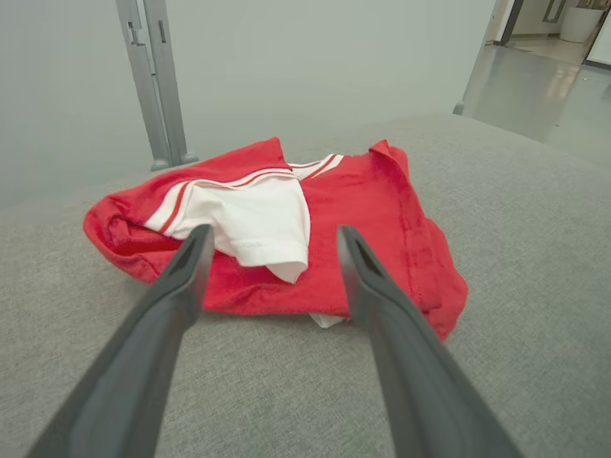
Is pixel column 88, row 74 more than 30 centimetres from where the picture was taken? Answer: Yes.
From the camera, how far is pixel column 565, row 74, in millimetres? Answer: That's 2867 millimetres.
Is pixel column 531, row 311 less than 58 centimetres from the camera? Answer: Yes.
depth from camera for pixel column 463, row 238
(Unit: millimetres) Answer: About 301 millimetres.
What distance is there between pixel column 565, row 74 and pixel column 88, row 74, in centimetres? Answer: Roughly 374.1 centimetres.
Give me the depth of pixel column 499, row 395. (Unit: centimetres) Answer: Roughly 19.8 centimetres from the viewpoint.
